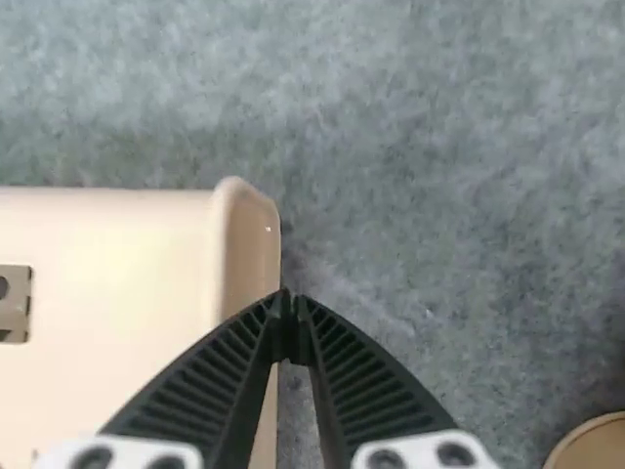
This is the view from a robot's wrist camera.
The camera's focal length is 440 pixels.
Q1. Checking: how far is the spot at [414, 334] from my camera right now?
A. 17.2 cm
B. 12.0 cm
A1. A

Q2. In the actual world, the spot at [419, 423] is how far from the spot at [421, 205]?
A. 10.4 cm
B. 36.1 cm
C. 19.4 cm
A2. A

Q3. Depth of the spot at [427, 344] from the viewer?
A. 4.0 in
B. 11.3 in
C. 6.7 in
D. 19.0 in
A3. C

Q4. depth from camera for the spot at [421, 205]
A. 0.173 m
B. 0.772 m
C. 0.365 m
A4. A

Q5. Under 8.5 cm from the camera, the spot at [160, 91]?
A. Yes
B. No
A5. B

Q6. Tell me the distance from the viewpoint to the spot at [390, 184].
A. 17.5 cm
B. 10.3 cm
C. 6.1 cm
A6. A

